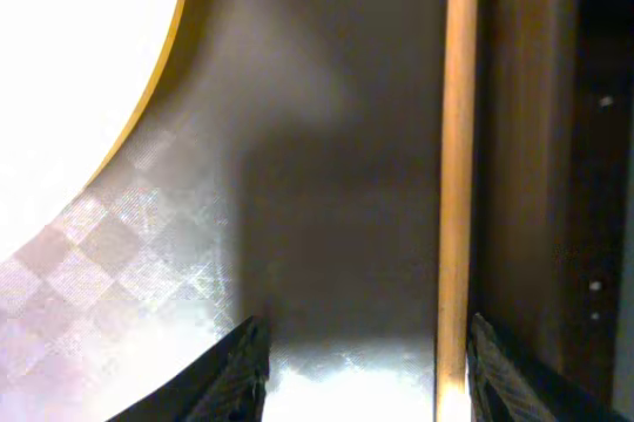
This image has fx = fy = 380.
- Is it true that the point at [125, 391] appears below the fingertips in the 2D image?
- Yes
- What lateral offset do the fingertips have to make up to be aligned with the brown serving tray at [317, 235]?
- Left by 1.1 cm
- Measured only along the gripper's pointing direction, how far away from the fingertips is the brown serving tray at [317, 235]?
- 1.3 cm
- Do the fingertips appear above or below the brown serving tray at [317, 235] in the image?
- Below
